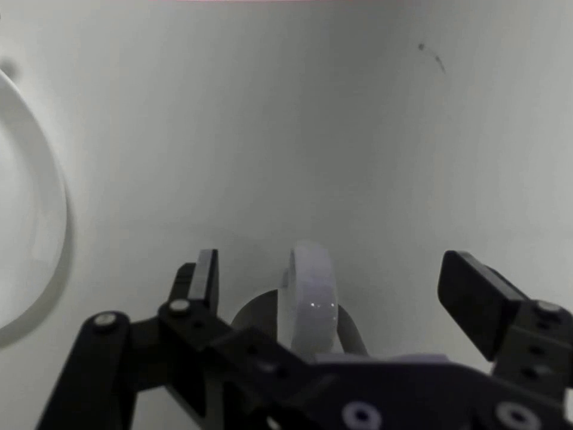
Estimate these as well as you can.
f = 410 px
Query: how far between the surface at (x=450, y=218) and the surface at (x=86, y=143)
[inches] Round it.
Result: 9 inches.
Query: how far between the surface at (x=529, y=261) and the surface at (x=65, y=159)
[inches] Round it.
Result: 11 inches.
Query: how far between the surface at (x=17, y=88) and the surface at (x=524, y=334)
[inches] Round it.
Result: 10 inches.
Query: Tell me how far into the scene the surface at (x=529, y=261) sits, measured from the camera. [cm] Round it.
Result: 25 centimetres.
